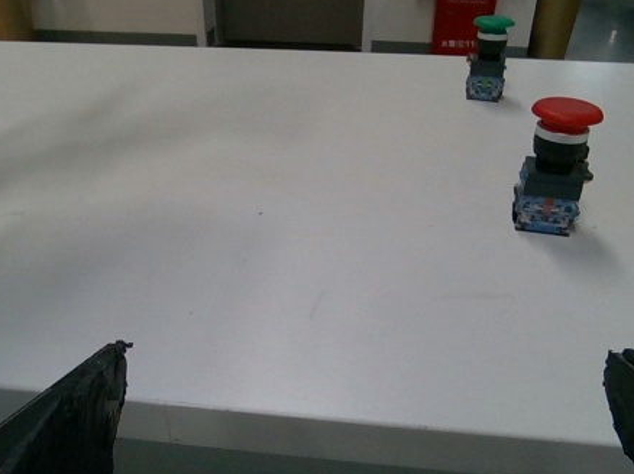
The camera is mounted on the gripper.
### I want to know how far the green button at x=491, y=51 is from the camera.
553 mm or so.

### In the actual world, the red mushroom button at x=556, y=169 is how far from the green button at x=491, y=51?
Roughly 271 mm.

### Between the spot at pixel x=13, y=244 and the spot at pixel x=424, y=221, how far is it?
Around 248 mm, point to point.

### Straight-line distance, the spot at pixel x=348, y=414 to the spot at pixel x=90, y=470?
Straight line: 156 mm.

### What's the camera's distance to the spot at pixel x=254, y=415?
Depth: 233 mm.

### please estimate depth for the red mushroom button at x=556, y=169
Looks like 325 mm.

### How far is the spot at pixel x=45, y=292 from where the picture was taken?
Close to 297 mm.

